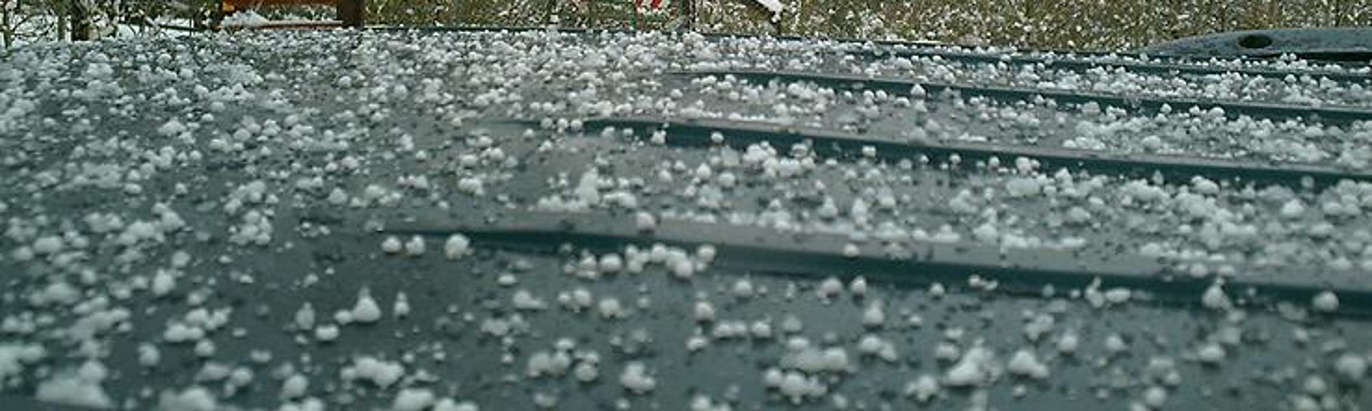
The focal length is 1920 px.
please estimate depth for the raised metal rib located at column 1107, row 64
61.2 in
